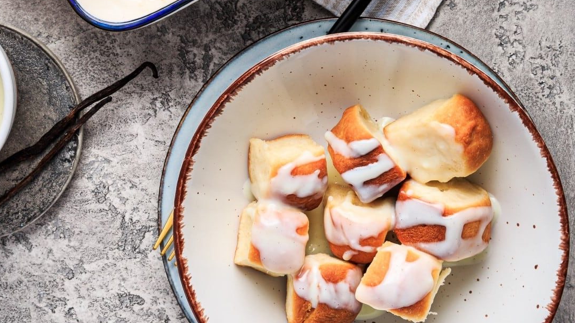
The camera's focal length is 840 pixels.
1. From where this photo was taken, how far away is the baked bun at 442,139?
18.4 in
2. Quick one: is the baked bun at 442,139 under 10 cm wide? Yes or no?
yes
